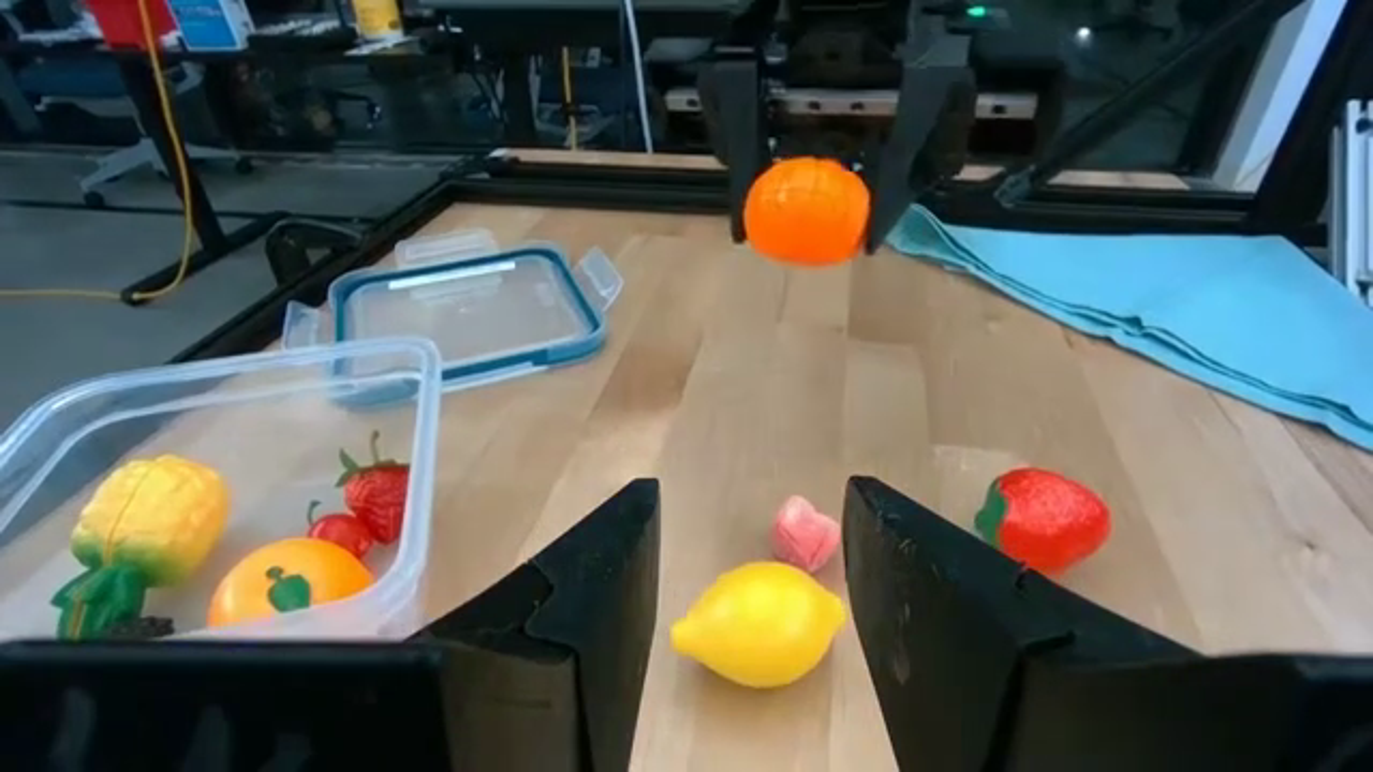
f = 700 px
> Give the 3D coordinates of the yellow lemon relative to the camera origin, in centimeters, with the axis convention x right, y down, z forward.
2.2, 8.1, 23.7
